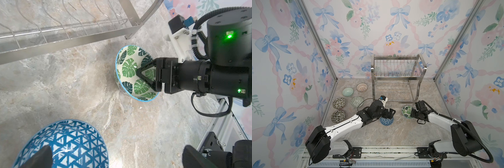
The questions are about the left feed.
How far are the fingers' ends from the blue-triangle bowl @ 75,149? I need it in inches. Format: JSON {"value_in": 6.2}
